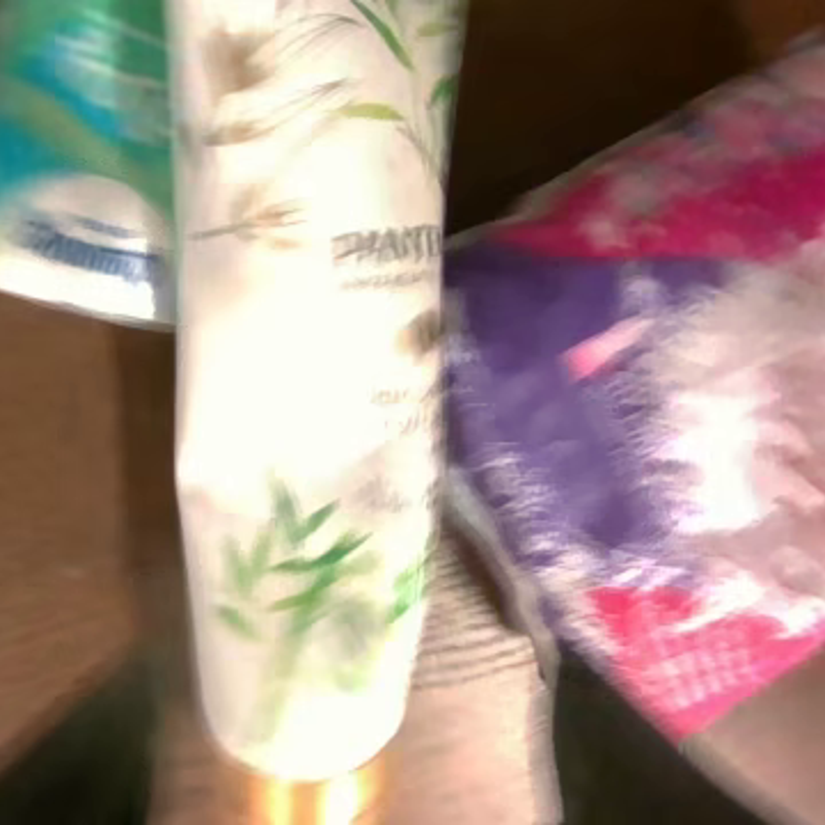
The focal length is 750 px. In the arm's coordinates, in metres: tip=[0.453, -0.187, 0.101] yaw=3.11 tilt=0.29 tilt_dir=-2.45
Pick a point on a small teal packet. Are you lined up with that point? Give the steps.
Small teal packet: pixel (56, 218)
Where the gripper would land: (284, 530)
Offset right in the picture ≈ -0.042 m
Offset up in the picture ≈ 0.059 m
Picture right, in the arm's axes = (cos(yaw), sin(yaw)) = (cos(3.11), sin(3.11)) = (-1.000, 0.032)
Picture up, in the arm's axes = (-sin(yaw), cos(yaw)) = (-0.032, -1.000)
Move = offset right * picture right + offset up * picture up = -0.042 * (-1.000, 0.032) + 0.059 * (-0.032, -1.000) = (0.040, -0.060) m
Target = tip + move = (0.453, -0.187) + (0.040, -0.060) = (0.493, -0.247) m
Distance to move = sqrt(0.040^2 + (-0.060)^2) = 0.072 m
Lined up (within 0.02 m)? 0.072 >= 0.02, so no
